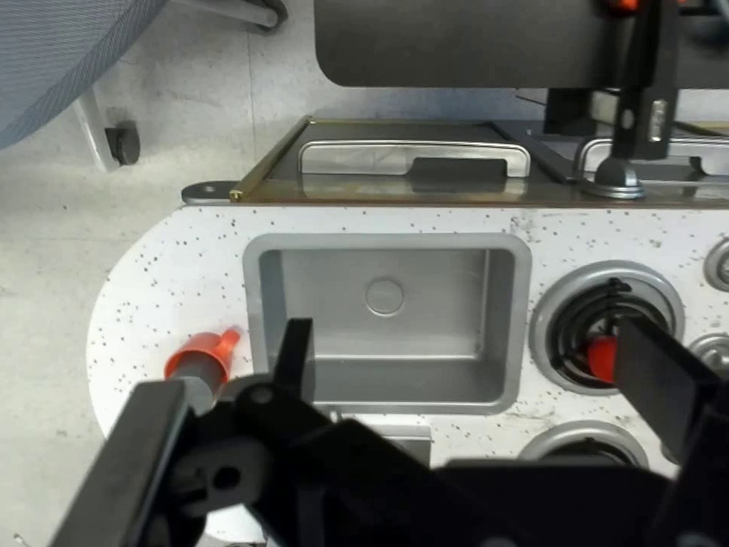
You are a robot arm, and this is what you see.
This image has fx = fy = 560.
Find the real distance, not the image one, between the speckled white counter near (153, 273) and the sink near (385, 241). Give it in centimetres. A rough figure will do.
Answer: 21 centimetres
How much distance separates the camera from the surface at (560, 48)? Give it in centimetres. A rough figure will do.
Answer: 27 centimetres
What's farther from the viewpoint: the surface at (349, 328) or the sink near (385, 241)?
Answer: the surface at (349, 328)
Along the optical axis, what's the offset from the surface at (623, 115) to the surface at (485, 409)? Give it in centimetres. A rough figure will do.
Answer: 26 centimetres
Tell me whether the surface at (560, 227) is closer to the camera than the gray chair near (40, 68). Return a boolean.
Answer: true
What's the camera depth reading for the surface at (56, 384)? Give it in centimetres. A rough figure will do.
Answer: 122 centimetres
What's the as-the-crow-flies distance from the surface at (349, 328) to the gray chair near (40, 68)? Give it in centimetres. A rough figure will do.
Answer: 39 centimetres
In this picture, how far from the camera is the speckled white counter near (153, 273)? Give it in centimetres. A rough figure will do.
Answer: 50 centimetres
